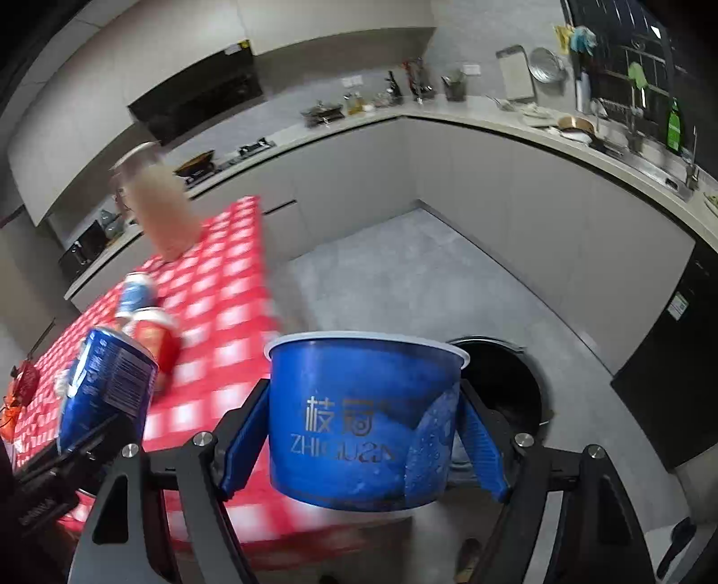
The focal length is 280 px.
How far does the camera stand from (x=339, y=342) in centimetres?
7.8

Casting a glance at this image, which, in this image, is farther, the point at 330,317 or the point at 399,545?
the point at 330,317

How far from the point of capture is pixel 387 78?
66.33 inches

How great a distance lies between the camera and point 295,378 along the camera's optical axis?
0.265ft

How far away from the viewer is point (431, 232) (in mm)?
1806

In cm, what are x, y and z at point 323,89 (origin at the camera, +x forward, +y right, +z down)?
(162.7, -29.8, -170.6)

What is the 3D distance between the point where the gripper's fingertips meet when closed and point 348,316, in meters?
1.33

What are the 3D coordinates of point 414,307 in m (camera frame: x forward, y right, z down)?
(1.389, 0.270, -0.008)

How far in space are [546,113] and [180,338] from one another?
168.2 centimetres

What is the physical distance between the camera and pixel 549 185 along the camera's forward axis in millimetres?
808

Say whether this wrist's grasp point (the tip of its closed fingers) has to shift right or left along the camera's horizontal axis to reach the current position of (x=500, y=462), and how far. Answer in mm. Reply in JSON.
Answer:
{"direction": "right", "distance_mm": 38}

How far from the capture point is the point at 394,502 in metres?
0.07

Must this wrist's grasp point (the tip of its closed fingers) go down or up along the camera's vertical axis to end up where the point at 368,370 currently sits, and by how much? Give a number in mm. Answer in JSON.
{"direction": "up", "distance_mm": 20}

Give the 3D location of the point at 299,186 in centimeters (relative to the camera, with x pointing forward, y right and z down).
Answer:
(162.3, -40.1, -79.4)

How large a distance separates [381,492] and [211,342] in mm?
273

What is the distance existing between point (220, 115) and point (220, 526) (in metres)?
2.32

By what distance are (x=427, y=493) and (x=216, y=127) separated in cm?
232.9

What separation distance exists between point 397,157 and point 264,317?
71.40 inches

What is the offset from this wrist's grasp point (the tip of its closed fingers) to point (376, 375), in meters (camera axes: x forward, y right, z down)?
(-0.054, 0.003, -0.018)

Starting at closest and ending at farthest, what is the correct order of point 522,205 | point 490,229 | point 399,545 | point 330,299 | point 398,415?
point 398,415
point 399,545
point 522,205
point 490,229
point 330,299

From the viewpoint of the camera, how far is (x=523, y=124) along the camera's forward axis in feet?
2.71

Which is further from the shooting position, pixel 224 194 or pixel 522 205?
pixel 224 194

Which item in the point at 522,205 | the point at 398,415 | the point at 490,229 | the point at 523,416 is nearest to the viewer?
the point at 398,415

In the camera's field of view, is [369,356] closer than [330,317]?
Yes

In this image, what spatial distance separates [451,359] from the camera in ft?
0.29

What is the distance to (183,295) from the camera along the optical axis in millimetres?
369

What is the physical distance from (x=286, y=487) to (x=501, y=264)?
1.59 meters
